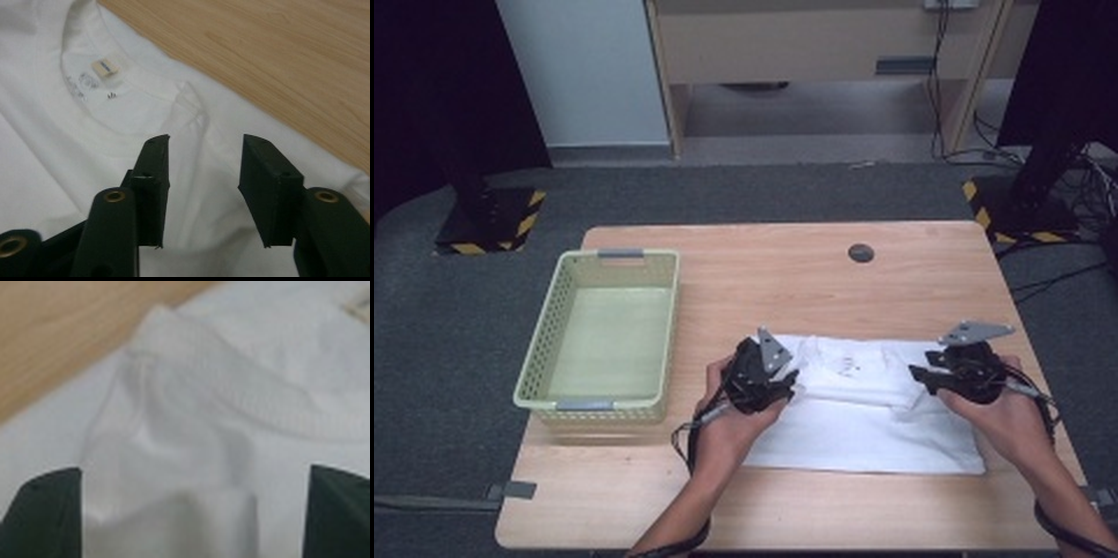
camera to the thicker ribbed collar at x=320, y=403 distance pls
Tell me briefly.
Answer:
18.5 cm from the camera.
Need to know the nearer one: the spot at pixel x=40, y=324 or the spot at pixel x=168, y=336. Tell me briefly.
Answer:
The spot at pixel x=168, y=336 is closest.
What is the distance between the camera and the spot at pixel x=97, y=545? Tell me briefly.
Answer:
15.2 cm.
From the camera, how far is the spot at pixel x=187, y=525? Tell me briefly.
Answer:
13.5 cm, roughly.
Can you measure the thicker ribbed collar at x=320, y=403 to the spot at pixel x=233, y=355? Tell me briefly.
Answer:
~2.9 cm
how far away is the spot at pixel x=168, y=336 from the spot at pixel x=187, y=525
Tell me briefly.
Answer:
Straight line: 7.2 cm.
Roughly how far is the spot at pixel x=97, y=545 from the spot at pixel x=29, y=299 in the actual scene? Tell me briefly.
Answer:
They're about 11.5 cm apart.
Tell me how far it is between the spot at pixel x=362, y=418 and the spot at pixel x=40, y=324. Tell me briefly.
Answer:
11.5 cm or so.
